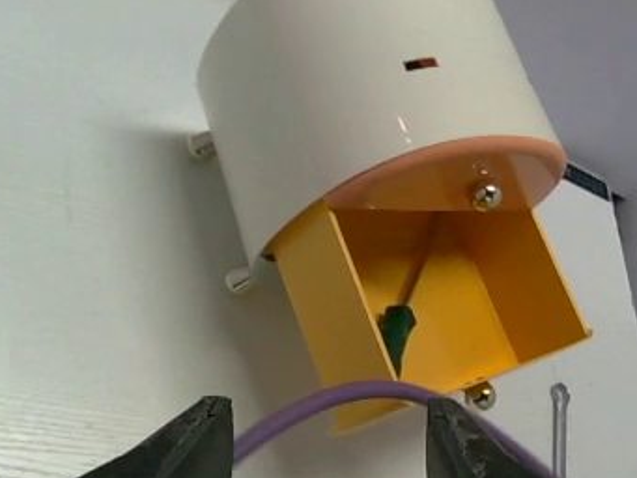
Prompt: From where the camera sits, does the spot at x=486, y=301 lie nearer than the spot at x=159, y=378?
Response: no

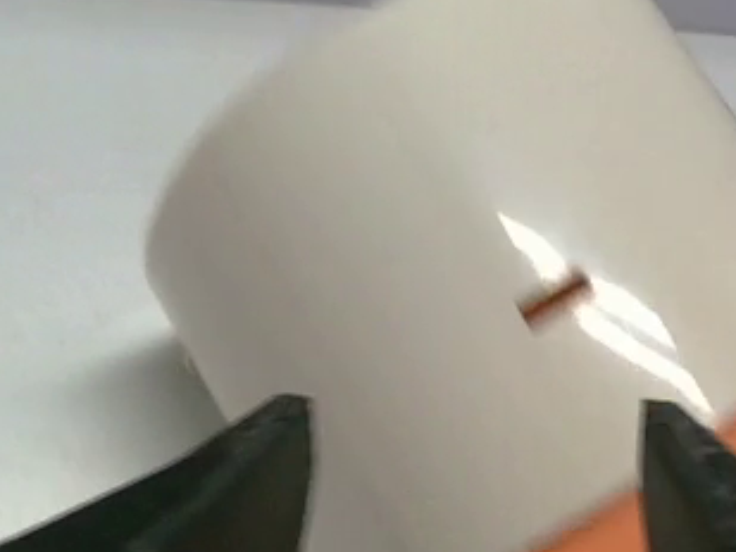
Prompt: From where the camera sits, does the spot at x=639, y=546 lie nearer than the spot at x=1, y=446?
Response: yes

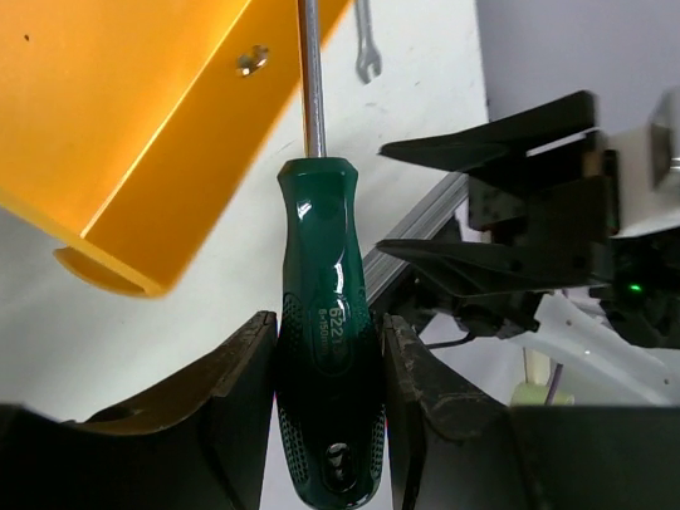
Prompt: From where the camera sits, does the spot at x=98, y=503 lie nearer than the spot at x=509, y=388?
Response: yes

